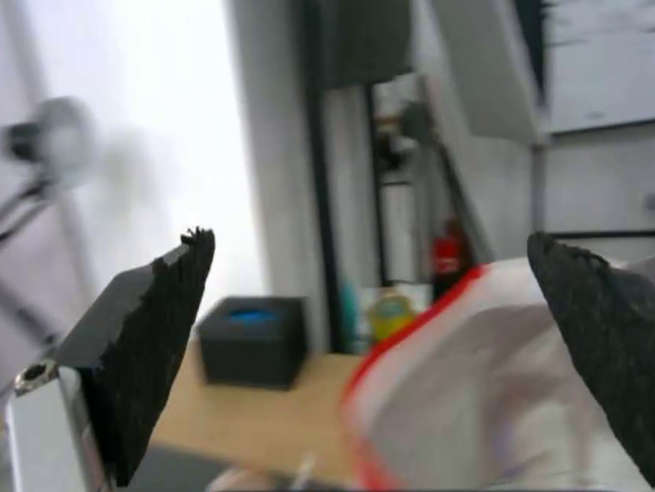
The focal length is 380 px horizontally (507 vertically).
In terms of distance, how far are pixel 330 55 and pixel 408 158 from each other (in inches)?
58.36

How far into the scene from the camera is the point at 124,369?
8.2 cm

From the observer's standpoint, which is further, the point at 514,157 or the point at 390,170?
the point at 514,157

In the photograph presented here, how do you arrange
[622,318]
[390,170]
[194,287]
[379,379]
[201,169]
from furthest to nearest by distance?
[390,170], [201,169], [379,379], [194,287], [622,318]

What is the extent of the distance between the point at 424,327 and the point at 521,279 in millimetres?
90

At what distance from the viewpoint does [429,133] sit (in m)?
2.63

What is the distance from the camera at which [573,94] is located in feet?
7.58

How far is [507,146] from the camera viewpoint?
8.940 feet

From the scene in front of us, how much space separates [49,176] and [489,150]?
2727mm

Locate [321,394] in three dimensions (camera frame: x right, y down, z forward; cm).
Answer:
(-1.0, 20.8, 71.1)

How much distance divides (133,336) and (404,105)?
8.798 feet

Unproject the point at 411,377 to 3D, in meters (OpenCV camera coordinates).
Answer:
(0.056, 0.066, 0.253)

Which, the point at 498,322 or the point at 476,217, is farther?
the point at 476,217

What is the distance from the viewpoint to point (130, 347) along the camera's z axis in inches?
3.34

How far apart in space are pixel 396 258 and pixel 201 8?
4.587 feet

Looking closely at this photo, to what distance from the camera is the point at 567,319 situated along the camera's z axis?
0.10 metres

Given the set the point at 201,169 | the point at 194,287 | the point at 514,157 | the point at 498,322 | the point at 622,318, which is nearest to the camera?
the point at 622,318

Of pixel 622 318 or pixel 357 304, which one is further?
pixel 357 304

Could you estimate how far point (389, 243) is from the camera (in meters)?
1.91

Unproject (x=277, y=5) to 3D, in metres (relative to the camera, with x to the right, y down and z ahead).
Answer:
(-0.109, -0.402, 0.844)

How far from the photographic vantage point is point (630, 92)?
2201 millimetres

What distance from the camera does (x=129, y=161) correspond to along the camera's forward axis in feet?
2.87

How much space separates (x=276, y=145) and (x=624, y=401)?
2.676ft
